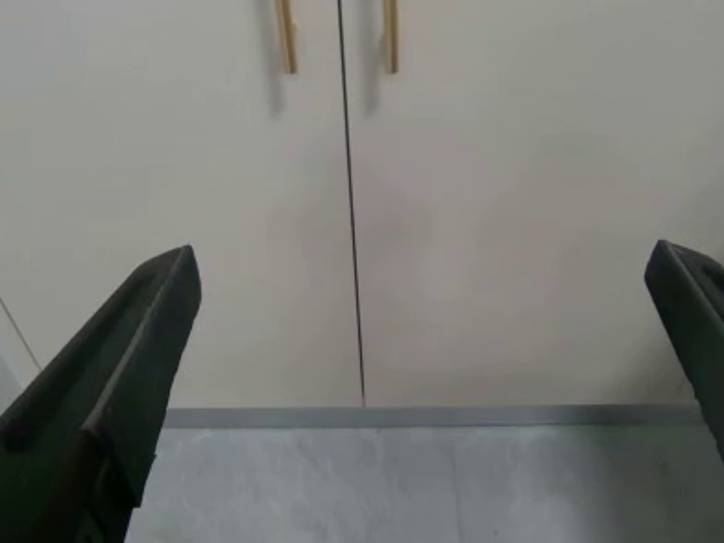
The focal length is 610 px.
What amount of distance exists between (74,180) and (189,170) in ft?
0.363

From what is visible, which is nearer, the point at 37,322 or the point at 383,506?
the point at 37,322

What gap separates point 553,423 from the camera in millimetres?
894

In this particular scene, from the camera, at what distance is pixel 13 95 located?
53.6 cm

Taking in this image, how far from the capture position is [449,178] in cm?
58.0

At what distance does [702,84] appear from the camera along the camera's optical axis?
1.689 ft

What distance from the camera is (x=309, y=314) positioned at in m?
0.698

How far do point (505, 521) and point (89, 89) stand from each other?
0.702m

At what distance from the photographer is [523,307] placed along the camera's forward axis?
686mm

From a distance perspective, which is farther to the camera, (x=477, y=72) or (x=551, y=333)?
(x=551, y=333)

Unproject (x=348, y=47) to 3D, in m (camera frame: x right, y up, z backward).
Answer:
(-0.011, 0.182, -0.502)

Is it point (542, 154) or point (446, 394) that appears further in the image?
point (446, 394)

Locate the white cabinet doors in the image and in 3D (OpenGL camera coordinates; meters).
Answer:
(337, 172), at (-0.023, 0.092, -0.578)

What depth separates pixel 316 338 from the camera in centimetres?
72.4

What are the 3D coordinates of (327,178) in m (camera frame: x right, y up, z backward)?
(-0.032, 0.088, -0.582)

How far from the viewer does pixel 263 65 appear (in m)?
0.513

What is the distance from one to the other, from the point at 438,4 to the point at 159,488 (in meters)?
0.724

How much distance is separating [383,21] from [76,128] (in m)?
0.289
